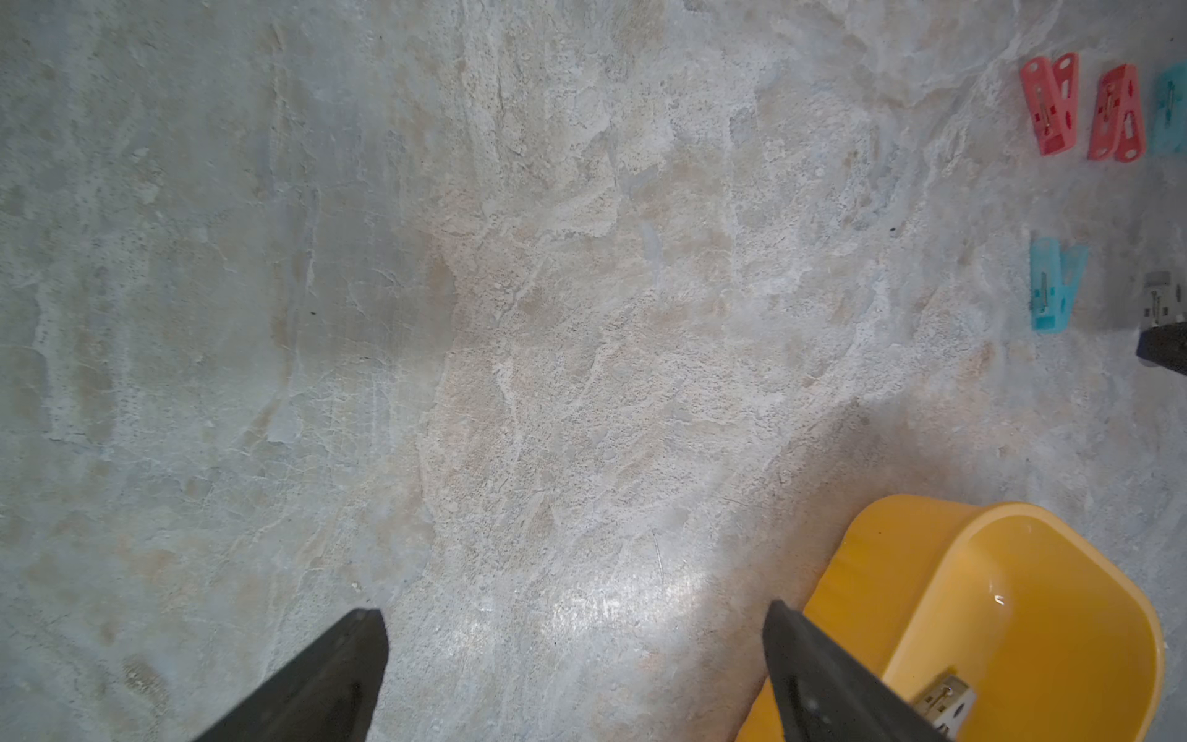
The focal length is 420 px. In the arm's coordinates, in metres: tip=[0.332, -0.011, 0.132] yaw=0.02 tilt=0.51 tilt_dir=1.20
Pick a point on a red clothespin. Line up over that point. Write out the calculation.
Red clothespin: pixel (1048, 81)
Spot straight below the gripper: (533, 488)
Error right in the picture ~ 0.319 m
Error up in the picture ~ 0.224 m
Picture right, in the arm's axes = (cos(yaw), sin(yaw)) = (cos(0.02), sin(0.02)) = (1.000, 0.020)
Picture up, in the arm's axes = (-sin(yaw), cos(yaw)) = (-0.020, 1.000)
Move = error right * picture right + error up * picture up = 0.319 * (1.000, 0.020) + 0.224 * (-0.020, 1.000) = (0.315, 0.230) m
Target = tip + move = (0.332, -0.011) + (0.315, 0.230) = (0.647, 0.219) m
Distance to move = sqrt(0.315**2 + 0.230**2) = 0.390 m
Lined up to begin with (within 0.02 m)? 0.390 >= 0.02, so no
